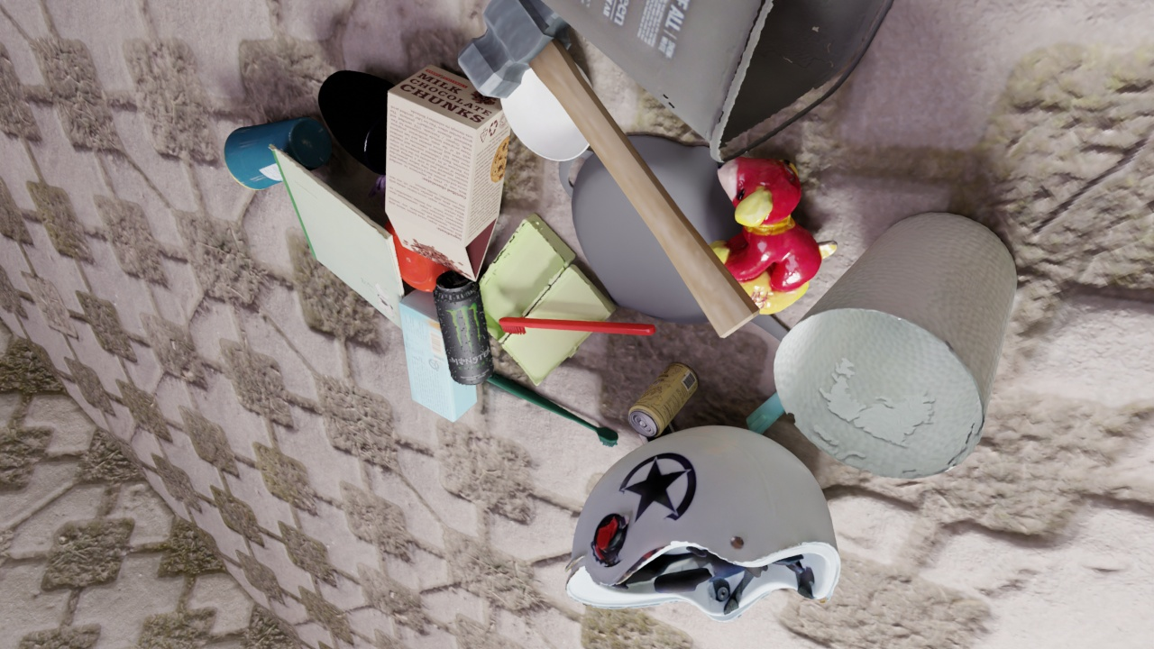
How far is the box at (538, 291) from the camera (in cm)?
90.6
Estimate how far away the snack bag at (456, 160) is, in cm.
83.5
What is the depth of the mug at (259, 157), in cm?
98.7
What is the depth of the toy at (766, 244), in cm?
65.8
